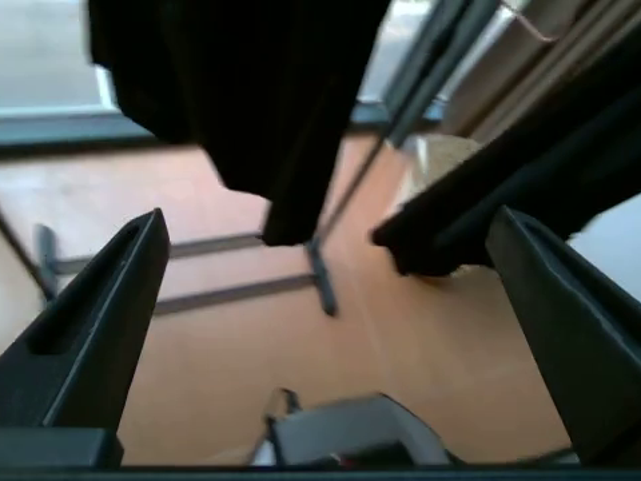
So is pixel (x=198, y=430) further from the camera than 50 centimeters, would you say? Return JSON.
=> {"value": true}
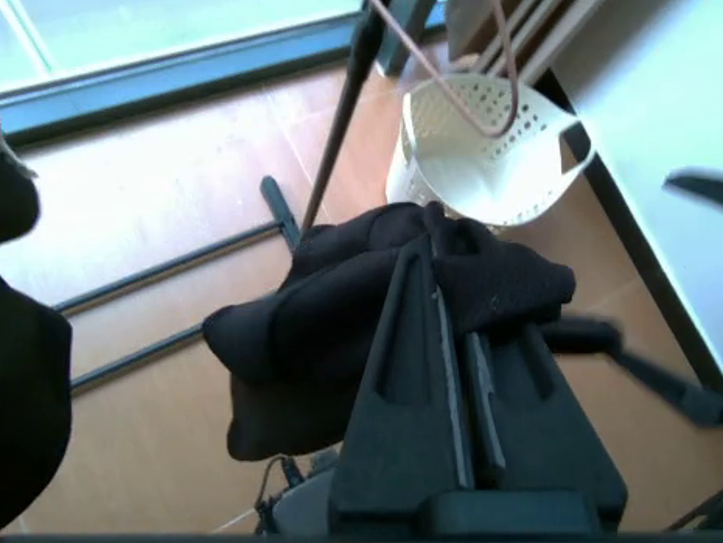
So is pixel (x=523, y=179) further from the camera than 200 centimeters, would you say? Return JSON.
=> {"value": false}
